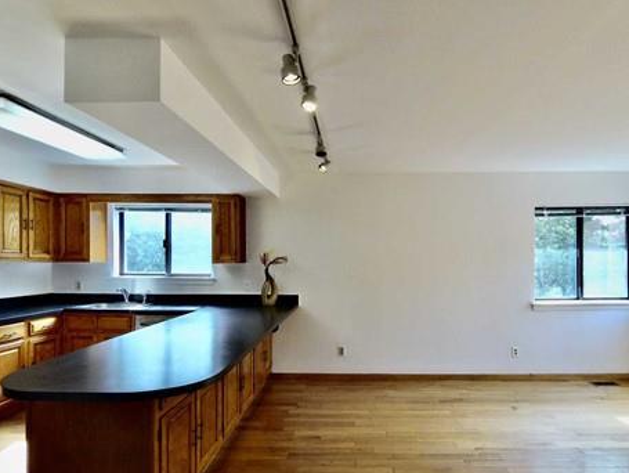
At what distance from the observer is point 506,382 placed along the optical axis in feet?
14.8

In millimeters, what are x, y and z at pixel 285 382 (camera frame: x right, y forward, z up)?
(-318, 4680, -1652)

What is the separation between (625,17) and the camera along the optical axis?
1786mm

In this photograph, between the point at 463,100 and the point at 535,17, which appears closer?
the point at 535,17

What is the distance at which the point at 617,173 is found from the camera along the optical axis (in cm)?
469

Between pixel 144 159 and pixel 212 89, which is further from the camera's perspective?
pixel 144 159

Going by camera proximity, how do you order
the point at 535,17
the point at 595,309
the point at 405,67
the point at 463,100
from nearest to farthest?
the point at 535,17 → the point at 405,67 → the point at 463,100 → the point at 595,309

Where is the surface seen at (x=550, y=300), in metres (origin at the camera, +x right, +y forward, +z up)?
(2.77, 4.71, -0.75)

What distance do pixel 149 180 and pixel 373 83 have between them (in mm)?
3345

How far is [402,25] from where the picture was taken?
1.89 metres

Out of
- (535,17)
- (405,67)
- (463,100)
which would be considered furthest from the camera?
(463,100)

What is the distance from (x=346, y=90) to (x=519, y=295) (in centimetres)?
337

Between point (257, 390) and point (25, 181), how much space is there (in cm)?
324

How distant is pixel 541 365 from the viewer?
460cm

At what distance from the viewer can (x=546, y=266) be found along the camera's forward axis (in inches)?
188

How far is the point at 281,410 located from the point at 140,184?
298 cm

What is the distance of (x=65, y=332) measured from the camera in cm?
440

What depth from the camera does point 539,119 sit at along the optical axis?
120 inches

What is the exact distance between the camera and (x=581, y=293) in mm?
4713

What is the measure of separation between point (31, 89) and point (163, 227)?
8.63ft

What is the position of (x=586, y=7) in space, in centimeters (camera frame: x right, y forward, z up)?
(112, 173, 94)

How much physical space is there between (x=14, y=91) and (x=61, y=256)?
8.34 ft

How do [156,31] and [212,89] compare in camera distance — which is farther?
[212,89]
